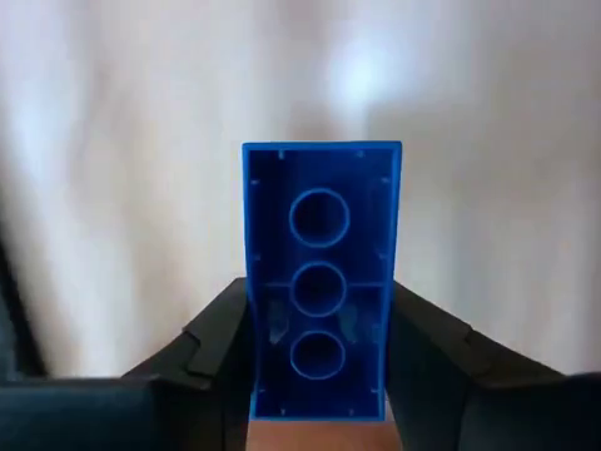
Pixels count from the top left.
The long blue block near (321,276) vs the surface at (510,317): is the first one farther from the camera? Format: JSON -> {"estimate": false}
